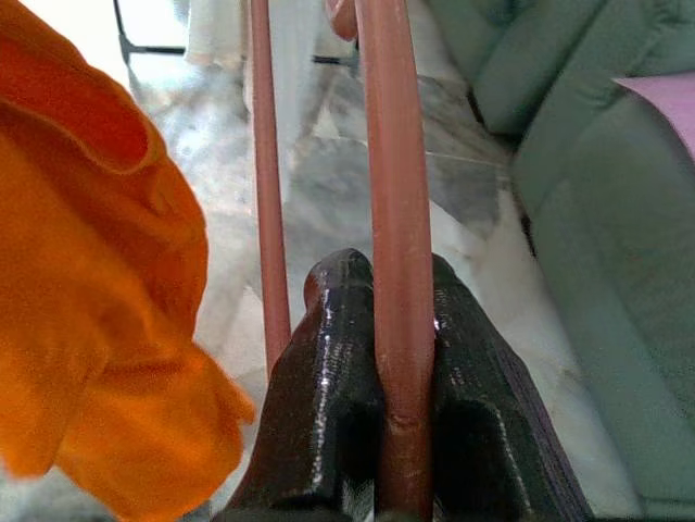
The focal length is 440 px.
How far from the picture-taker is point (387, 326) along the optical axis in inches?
2.44

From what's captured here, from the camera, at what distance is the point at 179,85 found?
1006 millimetres

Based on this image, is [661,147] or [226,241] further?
[226,241]

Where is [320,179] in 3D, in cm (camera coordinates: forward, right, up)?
(95.4, -5.6, 16.6)

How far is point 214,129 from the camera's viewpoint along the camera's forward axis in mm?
963

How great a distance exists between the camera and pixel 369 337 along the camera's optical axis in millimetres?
65

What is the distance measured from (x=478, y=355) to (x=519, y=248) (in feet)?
3.177

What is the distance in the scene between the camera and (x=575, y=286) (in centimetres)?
80.2

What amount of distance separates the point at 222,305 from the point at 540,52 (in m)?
0.792

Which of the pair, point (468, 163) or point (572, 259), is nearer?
point (572, 259)

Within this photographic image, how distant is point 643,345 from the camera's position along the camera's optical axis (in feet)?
2.197

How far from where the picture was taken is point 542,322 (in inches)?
34.69

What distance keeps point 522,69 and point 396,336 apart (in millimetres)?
1024

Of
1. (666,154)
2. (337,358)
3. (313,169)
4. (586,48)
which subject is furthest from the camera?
(313,169)

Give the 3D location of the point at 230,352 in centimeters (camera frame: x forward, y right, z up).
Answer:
(75.0, -19.7, -16.2)

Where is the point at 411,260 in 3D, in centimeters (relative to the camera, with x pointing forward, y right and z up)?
(6.3, 0.9, 0.0)

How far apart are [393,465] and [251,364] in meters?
0.724

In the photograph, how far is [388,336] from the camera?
62 millimetres

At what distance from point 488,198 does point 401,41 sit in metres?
1.004

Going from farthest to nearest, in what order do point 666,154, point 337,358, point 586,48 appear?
point 586,48, point 666,154, point 337,358

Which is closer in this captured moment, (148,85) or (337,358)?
(337,358)

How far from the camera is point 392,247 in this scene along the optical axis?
6.3 centimetres

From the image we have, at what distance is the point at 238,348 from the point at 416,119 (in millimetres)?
737
